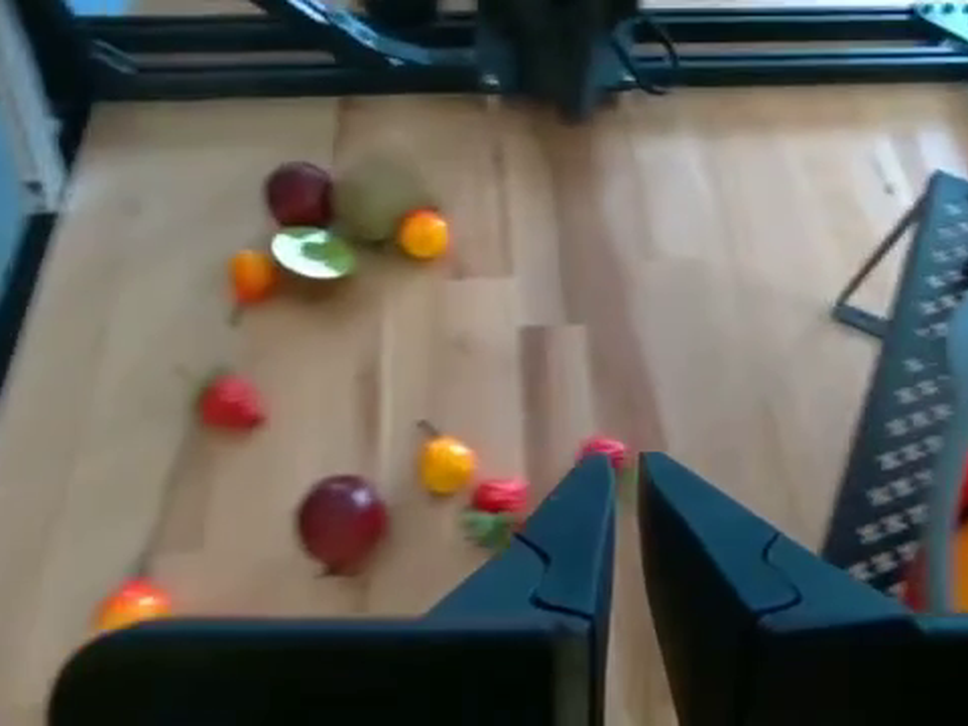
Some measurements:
* **the loose fruit at pixel <341, 519> - width:** 2 in
* **camera range to the loose fruit at pixel <341, 519>:** 13 in
